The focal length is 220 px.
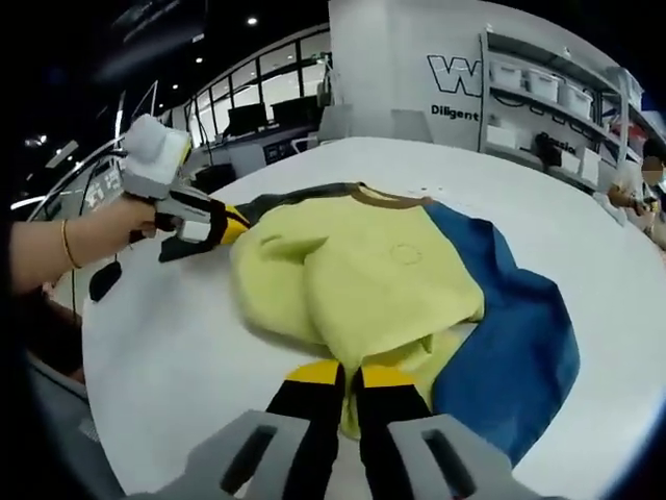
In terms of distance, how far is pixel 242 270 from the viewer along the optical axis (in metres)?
0.165

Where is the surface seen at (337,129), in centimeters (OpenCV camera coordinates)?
(-6.4, -119.8, 175.2)

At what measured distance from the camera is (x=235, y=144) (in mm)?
1795

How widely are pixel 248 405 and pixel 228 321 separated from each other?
0.081 metres

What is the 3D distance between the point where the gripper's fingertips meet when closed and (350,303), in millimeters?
31

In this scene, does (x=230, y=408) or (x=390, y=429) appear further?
(x=230, y=408)

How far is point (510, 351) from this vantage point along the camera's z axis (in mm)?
119

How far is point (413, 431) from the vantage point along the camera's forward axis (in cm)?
4.9

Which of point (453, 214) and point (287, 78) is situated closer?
point (453, 214)

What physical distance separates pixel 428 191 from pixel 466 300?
26.2 cm

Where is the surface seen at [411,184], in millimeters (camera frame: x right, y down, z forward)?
(124, -141, 379)

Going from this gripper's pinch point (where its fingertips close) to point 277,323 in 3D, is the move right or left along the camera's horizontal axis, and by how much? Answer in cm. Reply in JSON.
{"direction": "left", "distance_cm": 5.8}

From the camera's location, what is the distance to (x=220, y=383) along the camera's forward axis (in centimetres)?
12.4

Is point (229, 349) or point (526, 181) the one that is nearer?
point (229, 349)

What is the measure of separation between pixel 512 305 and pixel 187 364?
282mm

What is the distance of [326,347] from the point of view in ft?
0.481

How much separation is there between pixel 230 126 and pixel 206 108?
136.84 inches

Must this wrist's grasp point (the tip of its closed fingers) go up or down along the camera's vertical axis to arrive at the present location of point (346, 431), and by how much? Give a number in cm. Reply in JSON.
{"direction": "down", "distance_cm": 4.2}

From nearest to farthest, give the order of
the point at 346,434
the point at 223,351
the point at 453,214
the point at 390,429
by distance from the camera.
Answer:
the point at 390,429 < the point at 346,434 < the point at 223,351 < the point at 453,214

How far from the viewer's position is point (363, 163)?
1.701 ft

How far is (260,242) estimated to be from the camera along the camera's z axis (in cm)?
17.4

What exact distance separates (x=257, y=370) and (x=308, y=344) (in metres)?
0.043

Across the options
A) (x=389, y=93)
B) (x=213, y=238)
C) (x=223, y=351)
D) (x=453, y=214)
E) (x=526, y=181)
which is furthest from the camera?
(x=389, y=93)

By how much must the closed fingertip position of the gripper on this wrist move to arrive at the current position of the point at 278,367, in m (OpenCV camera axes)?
(-0.058, 0.019, 0.008)

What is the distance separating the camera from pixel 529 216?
281 millimetres

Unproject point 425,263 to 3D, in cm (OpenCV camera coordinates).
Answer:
(7.6, 0.2, 19.8)

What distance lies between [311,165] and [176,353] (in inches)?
20.83
